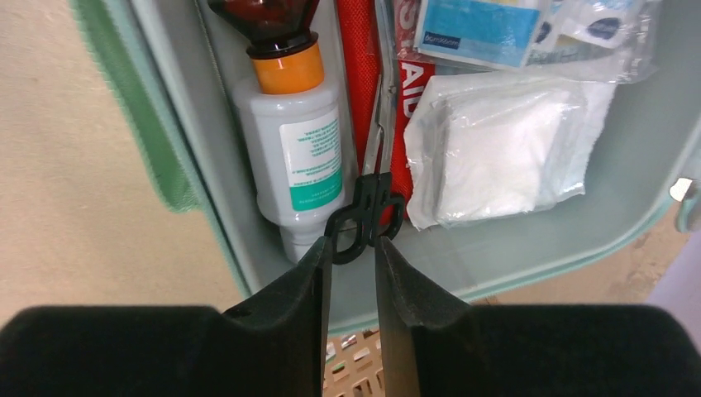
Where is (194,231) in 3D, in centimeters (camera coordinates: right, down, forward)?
(-10.2, 1.7, 22.4)

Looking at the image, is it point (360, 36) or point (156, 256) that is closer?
point (360, 36)

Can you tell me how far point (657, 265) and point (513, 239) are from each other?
0.315 meters

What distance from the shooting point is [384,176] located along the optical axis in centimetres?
19.1

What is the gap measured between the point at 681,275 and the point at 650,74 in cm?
38.6

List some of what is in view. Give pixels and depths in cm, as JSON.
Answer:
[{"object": "scissors", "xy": [368, 211], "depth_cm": 19.2}, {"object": "gauze pack", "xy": [496, 153], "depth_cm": 18.2}, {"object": "white bottle", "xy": [302, 165], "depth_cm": 15.5}, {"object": "red pouch", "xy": [355, 83], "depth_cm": 17.0}]

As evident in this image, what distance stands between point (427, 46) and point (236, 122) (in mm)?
93

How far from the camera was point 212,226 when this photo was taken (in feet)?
0.411

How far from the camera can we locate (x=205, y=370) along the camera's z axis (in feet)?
0.121

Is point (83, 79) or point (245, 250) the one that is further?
point (83, 79)

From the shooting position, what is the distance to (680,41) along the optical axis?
161 mm

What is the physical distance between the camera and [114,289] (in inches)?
9.19

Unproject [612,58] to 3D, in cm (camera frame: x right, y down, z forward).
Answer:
(12.0, -6.9, 16.7)

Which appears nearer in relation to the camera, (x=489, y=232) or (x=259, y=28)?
(x=259, y=28)

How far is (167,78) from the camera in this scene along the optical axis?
0.315 feet

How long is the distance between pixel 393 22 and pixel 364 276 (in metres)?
0.129

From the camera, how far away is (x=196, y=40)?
12.2cm

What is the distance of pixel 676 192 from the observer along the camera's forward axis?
187 millimetres
